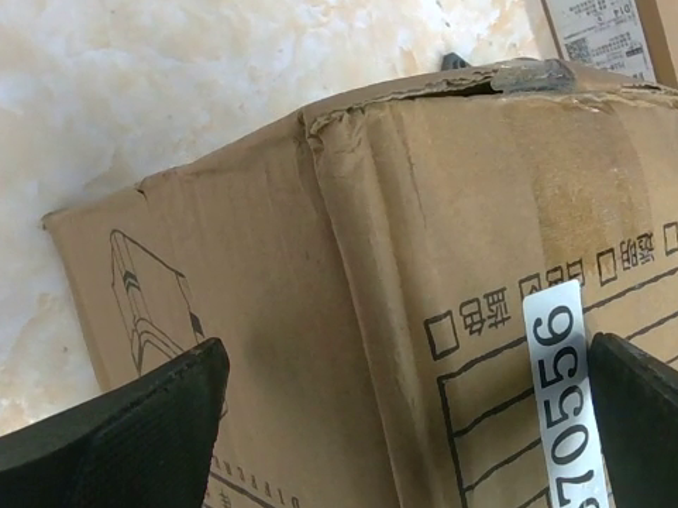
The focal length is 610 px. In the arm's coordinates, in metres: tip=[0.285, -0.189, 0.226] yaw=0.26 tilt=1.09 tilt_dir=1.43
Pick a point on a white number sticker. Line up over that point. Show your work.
White number sticker: at (556, 333)
Going straight down, the gripper lands at: (410, 350)
Error right in the picture ≈ 0.022 m
Error up in the picture ≈ 0.005 m
Picture right, in the arm's axes = (cos(yaw), sin(yaw)) = (cos(0.26), sin(0.26)) = (0.966, 0.257)
Picture up, in the arm's axes = (-sin(yaw), cos(yaw)) = (-0.257, 0.966)
Move = error right × picture right + error up × picture up = 0.022 × (0.966, 0.257) + 0.005 × (-0.257, 0.966) = (0.020, 0.010) m
New position = tip + move = (0.285, -0.189) + (0.020, 0.010) = (0.305, -0.179) m
Length of the move = √(0.020² + 0.010²) = 0.022 m
Already lined up (within 0.02 m)? 0.022 ≥ 0.02, so no
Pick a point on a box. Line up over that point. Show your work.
Box: at (635, 3)
Going straight down, the gripper lands at: (410, 350)
Error right in the picture ≈ 0.315 m
Error up in the picture ≈ 0.251 m
Picture right, in the arm's axes = (cos(yaw), sin(yaw)) = (cos(0.26), sin(0.26)) = (0.966, 0.257)
Picture up, in the arm's axes = (-sin(yaw), cos(yaw)) = (-0.257, 0.966)
Move = error right × picture right + error up × picture up = 0.315 × (0.966, 0.257) + 0.251 × (-0.257, 0.966) = (0.240, 0.323) m
New position = tip + move = (0.285, -0.189) + (0.240, 0.323) = (0.525, 0.134) m
Length of the move = √(0.240² + 0.323²) = 0.402 m
Already lined up (within 0.02 m)? 0.402 ≥ 0.02, so no
